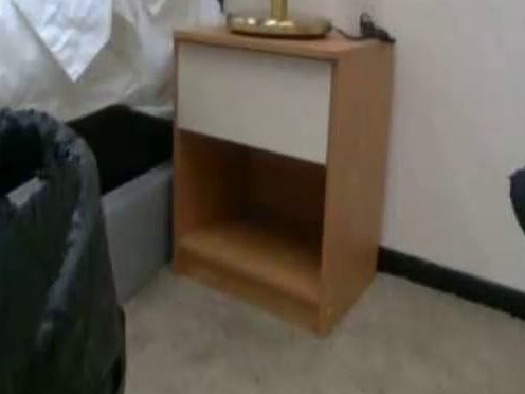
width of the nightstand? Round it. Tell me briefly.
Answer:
Probably around 19 in.
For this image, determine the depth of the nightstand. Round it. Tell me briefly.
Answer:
Roughly 40 in from the viewpoint.
